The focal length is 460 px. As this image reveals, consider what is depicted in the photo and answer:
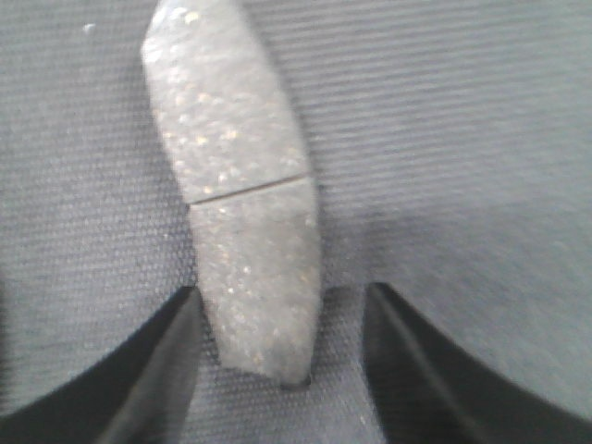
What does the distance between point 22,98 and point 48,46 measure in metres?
0.017

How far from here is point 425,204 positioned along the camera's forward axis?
0.142 m

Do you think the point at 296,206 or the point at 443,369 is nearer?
the point at 443,369

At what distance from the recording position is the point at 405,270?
0.477 ft

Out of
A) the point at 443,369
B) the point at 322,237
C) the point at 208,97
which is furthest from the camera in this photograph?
the point at 322,237

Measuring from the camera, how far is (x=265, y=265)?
0.426 ft

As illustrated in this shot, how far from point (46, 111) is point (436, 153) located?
0.116 meters

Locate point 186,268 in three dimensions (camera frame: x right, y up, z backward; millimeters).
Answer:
(-31, -21, -143)

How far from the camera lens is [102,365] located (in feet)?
0.272

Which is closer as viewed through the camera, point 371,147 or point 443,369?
point 443,369

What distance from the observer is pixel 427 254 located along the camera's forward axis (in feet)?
0.474

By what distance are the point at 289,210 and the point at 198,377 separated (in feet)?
0.200

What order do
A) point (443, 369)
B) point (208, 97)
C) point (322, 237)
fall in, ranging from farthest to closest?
1. point (322, 237)
2. point (208, 97)
3. point (443, 369)

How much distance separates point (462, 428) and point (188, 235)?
0.098 m

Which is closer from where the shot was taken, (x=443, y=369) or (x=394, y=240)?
(x=443, y=369)

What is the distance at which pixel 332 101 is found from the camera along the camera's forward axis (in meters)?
0.137

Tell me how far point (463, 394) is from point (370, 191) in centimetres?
7.8

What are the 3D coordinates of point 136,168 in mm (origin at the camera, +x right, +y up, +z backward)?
(-45, 10, -137)

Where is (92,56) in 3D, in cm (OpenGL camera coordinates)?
(-5.5, 4.2, -13.2)

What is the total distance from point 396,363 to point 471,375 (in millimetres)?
18

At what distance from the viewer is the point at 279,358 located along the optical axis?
0.132 metres

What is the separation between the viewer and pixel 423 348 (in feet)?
0.278

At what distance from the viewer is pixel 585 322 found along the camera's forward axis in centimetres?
15.0
